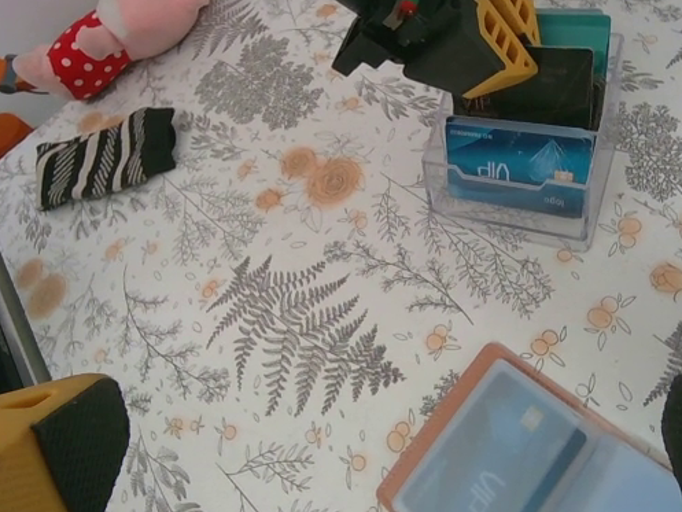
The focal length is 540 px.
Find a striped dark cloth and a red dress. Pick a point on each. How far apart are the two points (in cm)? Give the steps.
Striped dark cloth: pixel (96, 157), depth ≈ 51.5 cm
Red dress: pixel (87, 59), depth ≈ 54.6 cm
Gap across the image ≈ 10.5 cm
Depth gap = 54.6 - 51.5 = 3.1 cm
Distance = √(gap across the image² + depth gap²) = √(10.5² + 3.1²) = 10.9 cm
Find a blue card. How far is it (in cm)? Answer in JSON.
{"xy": [522, 459], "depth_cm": 27.0}
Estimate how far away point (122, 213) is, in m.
0.478
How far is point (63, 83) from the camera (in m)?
0.547
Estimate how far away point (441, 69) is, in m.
0.282
